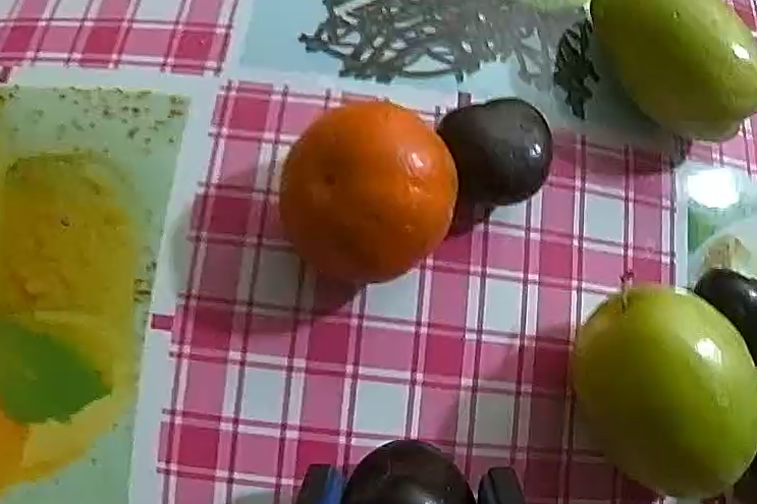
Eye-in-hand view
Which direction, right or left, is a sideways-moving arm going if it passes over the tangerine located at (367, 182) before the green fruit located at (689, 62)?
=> right
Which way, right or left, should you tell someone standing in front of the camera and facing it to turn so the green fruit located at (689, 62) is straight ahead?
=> left
